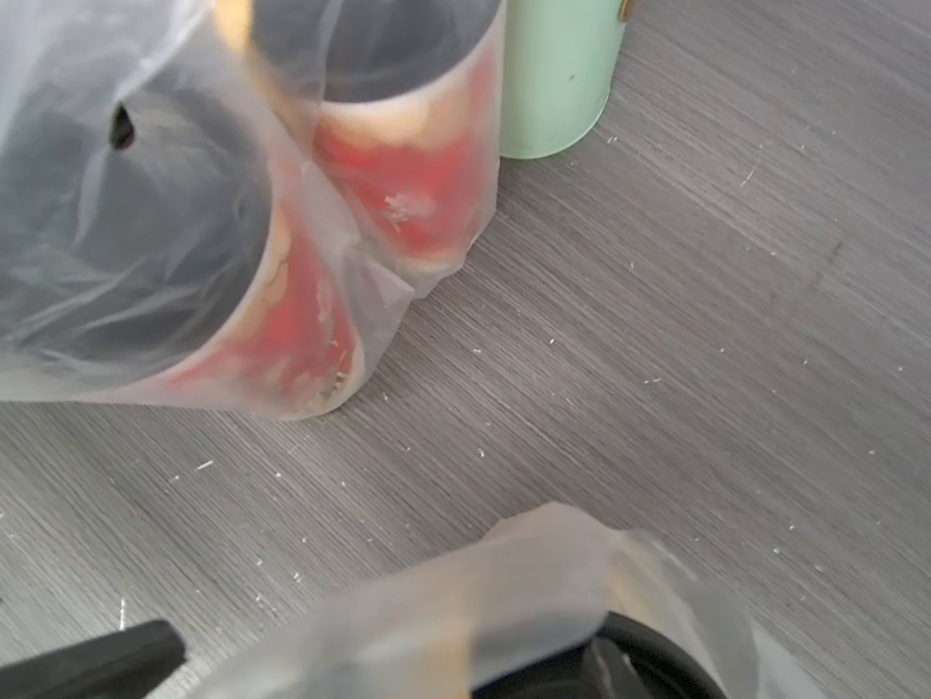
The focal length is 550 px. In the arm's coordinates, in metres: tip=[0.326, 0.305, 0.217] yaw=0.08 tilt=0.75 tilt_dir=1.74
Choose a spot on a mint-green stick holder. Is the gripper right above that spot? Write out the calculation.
Mint-green stick holder: pixel (565, 23)
Spot straight below the gripper: (511, 571)
Error right in the picture ≈ 0.026 m
Error up in the picture ≈ 0.217 m
Picture right, in the arm's axes = (cos(yaw), sin(yaw)) = (cos(0.08), sin(0.08)) = (0.997, 0.080)
Picture up, in the arm's axes = (-sin(yaw), cos(yaw)) = (-0.080, 0.997)
Move = error right · picture right + error up · picture up = 0.026 · (0.997, 0.080) + 0.217 · (-0.080, 0.997) = (0.009, 0.218) m
Target = tip + move = (0.326, 0.305) + (0.009, 0.218) = (0.335, 0.523) m
Length of the move = √(0.009² + 0.218²) = 0.218 m
Lined up (within 0.02 m)? 0.218 ≥ 0.02, so no
